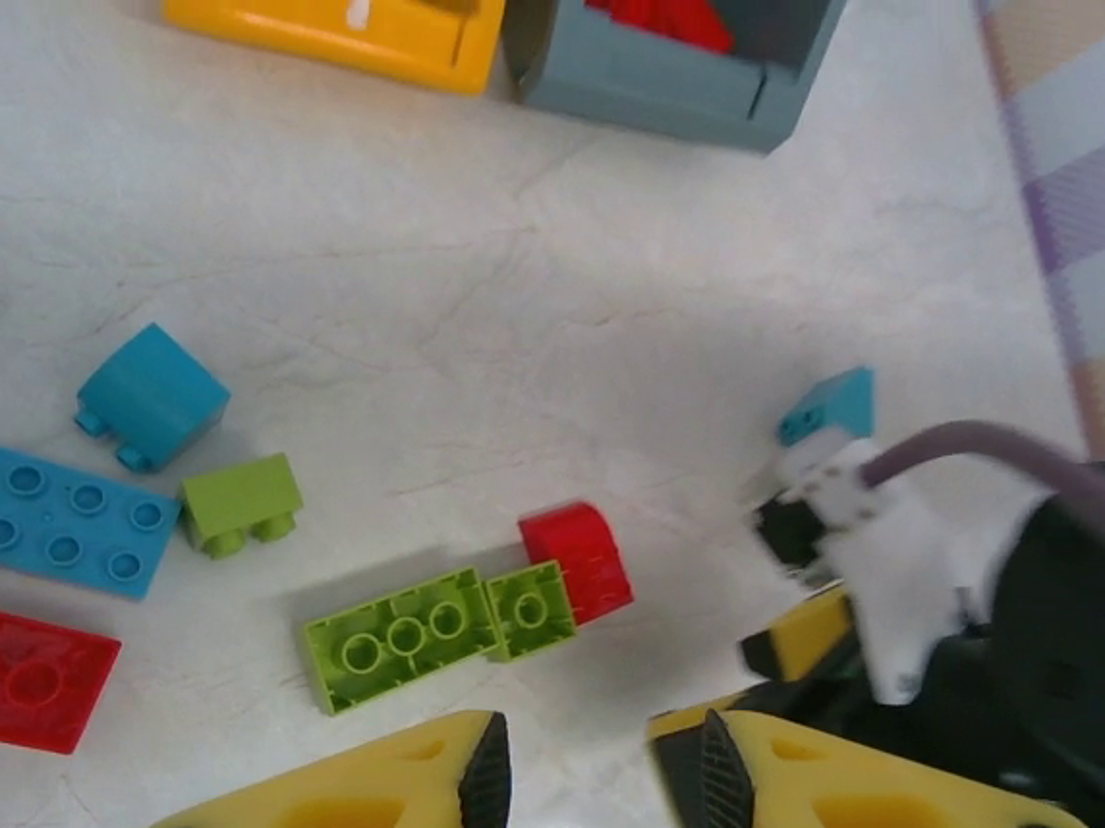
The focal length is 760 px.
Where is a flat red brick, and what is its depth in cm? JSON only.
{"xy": [43, 676], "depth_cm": 20.7}
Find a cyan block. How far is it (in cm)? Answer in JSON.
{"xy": [149, 392], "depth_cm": 23.1}
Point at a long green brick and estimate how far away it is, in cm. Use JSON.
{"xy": [400, 637], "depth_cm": 26.7}
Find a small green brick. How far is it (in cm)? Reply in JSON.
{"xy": [242, 502], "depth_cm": 23.5}
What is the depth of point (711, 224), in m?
0.421
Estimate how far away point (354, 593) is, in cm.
27.7
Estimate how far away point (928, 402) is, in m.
0.494
